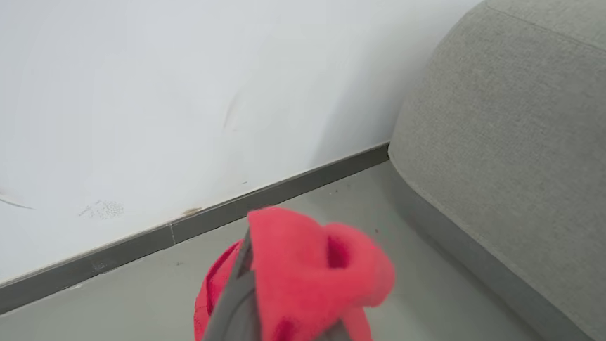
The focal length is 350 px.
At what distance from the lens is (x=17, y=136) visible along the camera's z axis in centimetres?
29.7

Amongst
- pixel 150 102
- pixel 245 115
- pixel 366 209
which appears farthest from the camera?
pixel 366 209

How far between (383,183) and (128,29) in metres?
0.500

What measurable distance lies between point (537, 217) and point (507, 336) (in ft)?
0.691

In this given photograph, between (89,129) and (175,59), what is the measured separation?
0.367ft

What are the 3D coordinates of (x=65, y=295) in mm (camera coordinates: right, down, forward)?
(-312, 165, 420)

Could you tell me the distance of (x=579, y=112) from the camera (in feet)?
0.987

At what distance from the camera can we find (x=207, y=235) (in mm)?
520

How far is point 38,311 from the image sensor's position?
1.309 feet

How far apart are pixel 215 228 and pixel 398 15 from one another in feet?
1.322

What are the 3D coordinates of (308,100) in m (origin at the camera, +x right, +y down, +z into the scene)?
(0.007, -0.095, 0.473)

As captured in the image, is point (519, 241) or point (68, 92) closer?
point (68, 92)

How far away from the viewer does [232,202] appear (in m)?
0.509

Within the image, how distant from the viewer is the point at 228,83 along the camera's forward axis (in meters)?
0.389

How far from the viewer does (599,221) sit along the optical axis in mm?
297

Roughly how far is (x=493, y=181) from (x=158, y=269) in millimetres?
432

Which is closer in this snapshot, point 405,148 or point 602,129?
point 602,129

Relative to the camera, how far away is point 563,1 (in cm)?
33.3

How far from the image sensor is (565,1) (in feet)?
1.088

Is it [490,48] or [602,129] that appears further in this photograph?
[490,48]

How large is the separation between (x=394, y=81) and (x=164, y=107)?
0.352 m

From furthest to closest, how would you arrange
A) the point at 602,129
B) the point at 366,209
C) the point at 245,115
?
the point at 366,209, the point at 245,115, the point at 602,129

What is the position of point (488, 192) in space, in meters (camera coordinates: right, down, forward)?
(0.195, 0.024, 0.373)
